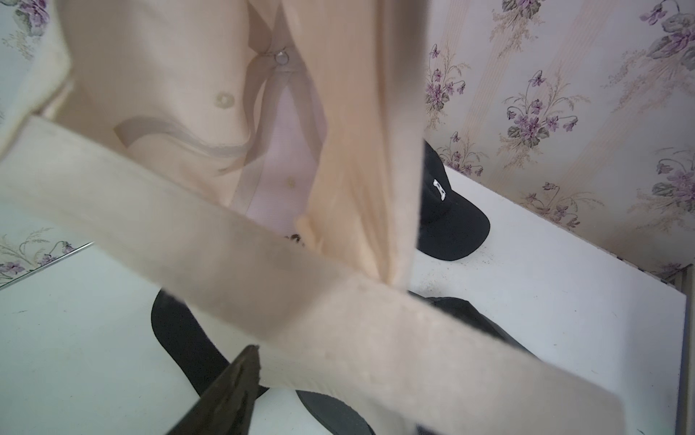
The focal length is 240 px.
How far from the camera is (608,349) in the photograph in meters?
0.32

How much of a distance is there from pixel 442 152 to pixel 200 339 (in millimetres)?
634

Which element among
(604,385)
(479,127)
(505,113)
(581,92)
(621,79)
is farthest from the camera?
(479,127)

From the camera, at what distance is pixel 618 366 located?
0.31 metres

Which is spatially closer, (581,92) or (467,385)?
(467,385)

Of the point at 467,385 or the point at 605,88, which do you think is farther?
the point at 605,88

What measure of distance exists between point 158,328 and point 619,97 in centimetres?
72.7

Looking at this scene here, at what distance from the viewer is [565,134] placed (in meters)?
0.46

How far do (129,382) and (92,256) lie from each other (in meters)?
0.23

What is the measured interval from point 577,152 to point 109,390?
30.96 inches

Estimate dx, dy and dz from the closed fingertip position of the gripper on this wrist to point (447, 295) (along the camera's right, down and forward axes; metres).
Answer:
(0.155, 0.062, 0.269)

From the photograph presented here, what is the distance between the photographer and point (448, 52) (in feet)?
1.74

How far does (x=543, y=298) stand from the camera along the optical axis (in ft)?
1.19

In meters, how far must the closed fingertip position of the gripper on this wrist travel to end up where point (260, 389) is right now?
0.25

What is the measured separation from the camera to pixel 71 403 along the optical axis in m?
0.27

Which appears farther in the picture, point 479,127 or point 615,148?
point 479,127

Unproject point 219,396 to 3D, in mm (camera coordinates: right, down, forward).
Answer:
(-34, 47, 68)

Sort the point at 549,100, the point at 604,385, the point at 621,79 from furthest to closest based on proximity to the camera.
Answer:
1. the point at 549,100
2. the point at 621,79
3. the point at 604,385

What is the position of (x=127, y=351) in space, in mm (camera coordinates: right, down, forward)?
(-272, 161, 307)

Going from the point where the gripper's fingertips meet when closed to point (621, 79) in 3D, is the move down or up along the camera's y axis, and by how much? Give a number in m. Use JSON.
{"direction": "up", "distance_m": 0.246}

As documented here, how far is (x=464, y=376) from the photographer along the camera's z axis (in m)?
0.07

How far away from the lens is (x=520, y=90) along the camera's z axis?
472 mm

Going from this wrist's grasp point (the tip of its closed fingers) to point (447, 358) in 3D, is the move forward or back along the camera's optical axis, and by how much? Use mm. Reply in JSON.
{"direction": "back", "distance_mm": 18}

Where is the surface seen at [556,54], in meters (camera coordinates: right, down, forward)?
(0.364, -0.255, 0.415)

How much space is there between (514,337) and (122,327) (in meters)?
0.53

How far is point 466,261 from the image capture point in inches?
15.83

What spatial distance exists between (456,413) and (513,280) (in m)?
0.39
